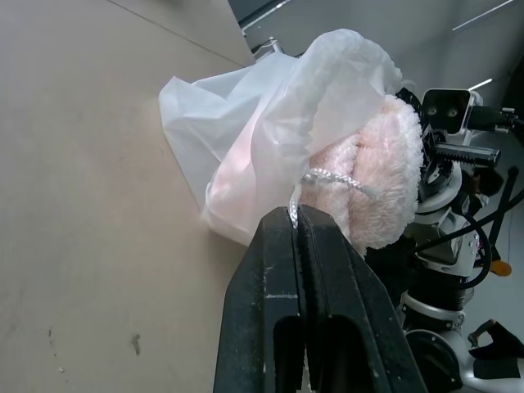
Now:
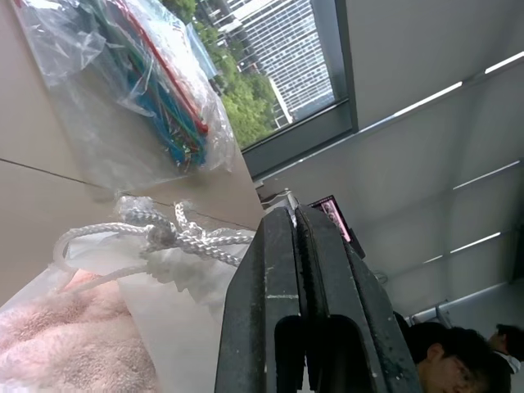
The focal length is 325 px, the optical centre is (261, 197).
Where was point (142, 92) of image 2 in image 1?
out of view
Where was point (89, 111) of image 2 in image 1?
out of view
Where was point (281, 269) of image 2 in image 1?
on the gripper
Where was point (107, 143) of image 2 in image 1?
out of view
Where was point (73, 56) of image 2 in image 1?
out of view
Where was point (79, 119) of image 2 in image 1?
out of view
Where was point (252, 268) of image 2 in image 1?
on the gripper
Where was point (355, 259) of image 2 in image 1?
on the gripper
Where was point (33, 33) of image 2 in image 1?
out of view
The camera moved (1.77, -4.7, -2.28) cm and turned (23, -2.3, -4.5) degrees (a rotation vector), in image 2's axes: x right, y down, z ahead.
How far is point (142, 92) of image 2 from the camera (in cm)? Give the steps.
Same point in image 1: out of view, so can't triangulate
Depth ≈ 32.4 cm
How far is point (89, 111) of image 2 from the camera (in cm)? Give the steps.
Same point in image 1: out of view, so can't triangulate
Depth ≈ 26.5 cm
